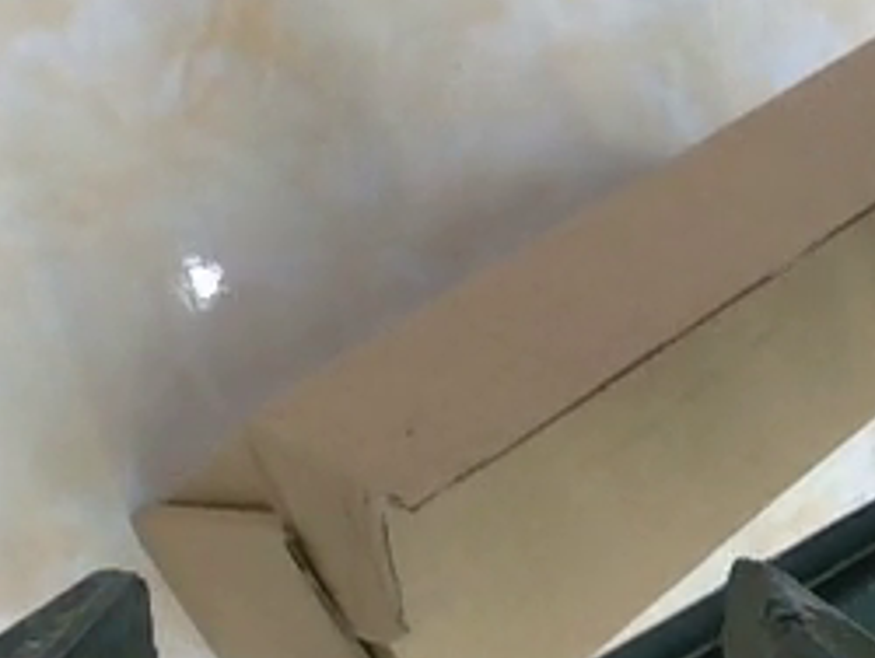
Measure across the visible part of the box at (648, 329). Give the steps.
Real size ≈ 6.3 cm
Endpoints: (562, 226), (782, 489)
Apparent size = √((782 - 562)² + (489 - 226)²) = 343 px
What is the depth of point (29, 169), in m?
0.290
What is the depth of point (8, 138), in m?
0.289
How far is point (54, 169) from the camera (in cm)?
29.3
